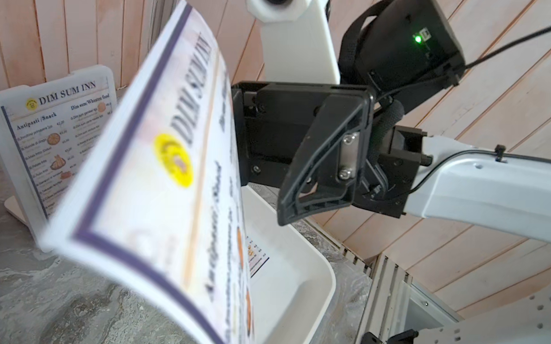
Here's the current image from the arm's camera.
Q1. Let me know the depth of the spot at <172, 25>. Answer in centimeters. No need to be exact. Use a full sentence.
A1. The depth at the spot at <172, 25> is 11 cm.

Q2. Does the camera see the spot at <381, 89> at a greater distance than the spot at <215, 208>? Reply YES or NO.
A2. YES

Q3. depth check: the spot at <488, 155> beyond the spot at <497, 341>? Reply YES or NO.
A3. NO

Q4. What depth would a depth sensor at the camera report for the spot at <297, 6>? Answer in centimeters. No need to be exact. Use a full sentence.
A4. From the look of it, the spot at <297, 6> is 16 cm from the camera.

Q5. Tell me if the spot at <489, 202> is nearer to the camera than 11 cm. Reply YES or NO.
A5. NO

Q6. The spot at <215, 208> and the spot at <297, 6>: distance? Answer in centimeters. No need to be exact. Use a full sentence.
A6. Going straight from the spot at <215, 208> to the spot at <297, 6> covers 12 cm.

Q7. In the actual world, the spot at <381, 89> is how far from the spot at <489, 202>? Answer in centimeters. No need to be exact. Use a full sentence.
A7. The spot at <489, 202> lies at a distance from the spot at <381, 89> of about 13 cm.

